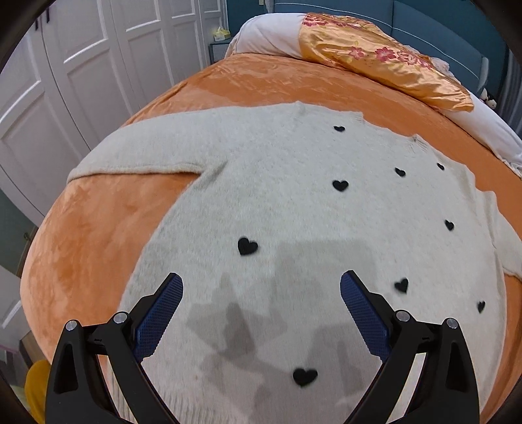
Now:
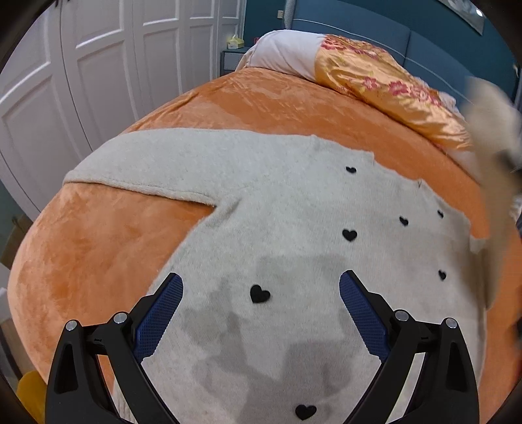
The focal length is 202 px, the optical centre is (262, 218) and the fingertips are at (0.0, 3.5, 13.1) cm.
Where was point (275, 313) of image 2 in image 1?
[265, 264]
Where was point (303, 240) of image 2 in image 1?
[291, 193]
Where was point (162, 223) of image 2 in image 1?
[156, 195]
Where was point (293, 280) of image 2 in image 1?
[282, 230]
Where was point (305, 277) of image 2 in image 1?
[295, 227]
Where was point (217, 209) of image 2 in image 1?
[204, 173]
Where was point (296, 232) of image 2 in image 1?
[283, 186]
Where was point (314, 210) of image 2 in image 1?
[301, 165]
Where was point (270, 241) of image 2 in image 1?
[257, 195]
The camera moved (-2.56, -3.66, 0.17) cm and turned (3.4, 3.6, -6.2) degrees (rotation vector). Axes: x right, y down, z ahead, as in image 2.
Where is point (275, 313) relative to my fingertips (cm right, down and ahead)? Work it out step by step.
In image 1: (265, 264)
Lens distortion: too large to triangulate
Estimated depth ≈ 17.0 cm
Right of the camera ≈ 1.2 cm
Down from the camera ≈ 8.7 cm
Offset = (right, down, depth) - fingertips = (1.2, 8.7, 17.0) - (0.0, 3.5, 13.1) = (1.2, 5.2, 3.9) cm
Between the fingers? no
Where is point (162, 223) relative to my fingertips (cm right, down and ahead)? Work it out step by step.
In image 1: (156, 195)
Lens distortion: too large to triangulate
Estimated depth ≈ 22.1 cm
Right of the camera ≈ -12.1 cm
Down from the camera ≈ 0.6 cm
Offset = (right, down, depth) - fingertips = (-12.1, 0.6, 22.1) - (0.0, 3.5, 13.1) = (-12.1, -2.9, 9.0) cm
Between the fingers? no
